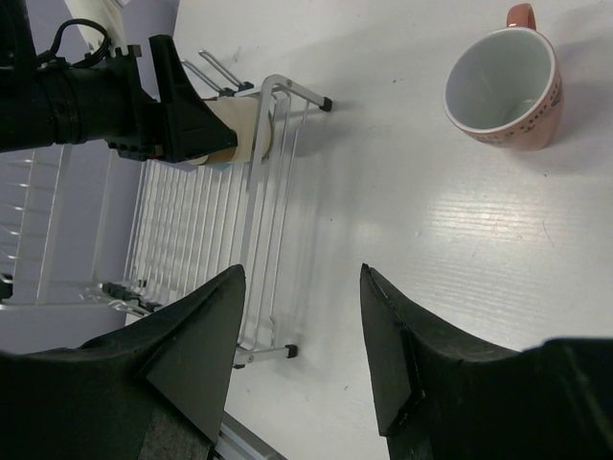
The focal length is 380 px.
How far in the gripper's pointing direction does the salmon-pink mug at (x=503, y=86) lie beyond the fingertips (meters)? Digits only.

0.181

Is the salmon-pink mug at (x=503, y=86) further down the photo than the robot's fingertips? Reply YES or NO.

NO

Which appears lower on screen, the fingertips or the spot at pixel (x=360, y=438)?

the spot at pixel (x=360, y=438)

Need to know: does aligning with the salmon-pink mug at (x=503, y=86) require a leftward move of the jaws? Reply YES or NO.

NO

